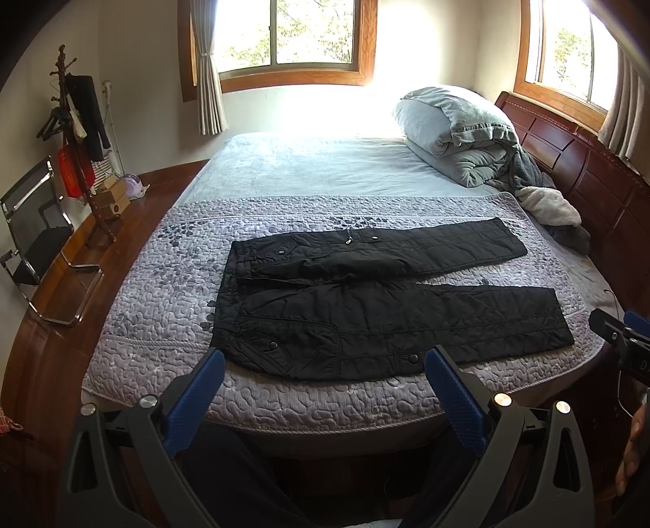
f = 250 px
rolled grey duvet pixel: x=455, y=130
measured depth of the purple quilted bedspread near x=154, y=301: 20.2 inches.
